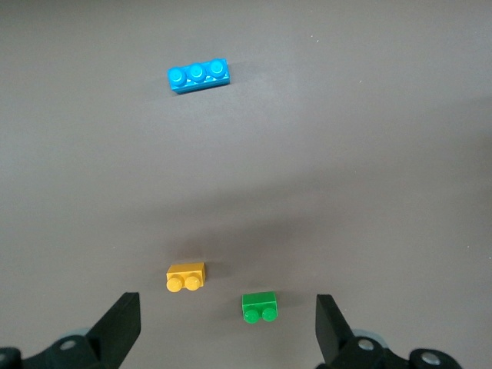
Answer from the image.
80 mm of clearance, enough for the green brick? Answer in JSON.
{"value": true}

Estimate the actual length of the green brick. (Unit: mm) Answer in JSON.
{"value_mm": 64}

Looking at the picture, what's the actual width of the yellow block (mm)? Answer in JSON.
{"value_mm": 65}

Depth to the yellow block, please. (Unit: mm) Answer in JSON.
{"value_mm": 521}

